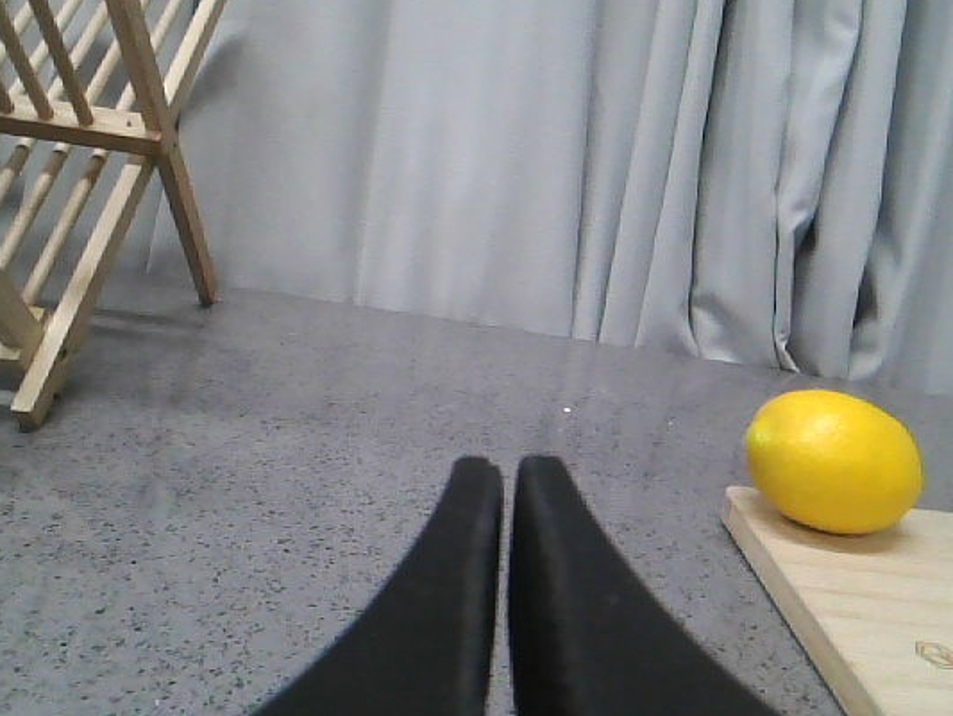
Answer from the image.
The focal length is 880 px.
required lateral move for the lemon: Right.
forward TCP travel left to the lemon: 236 mm.
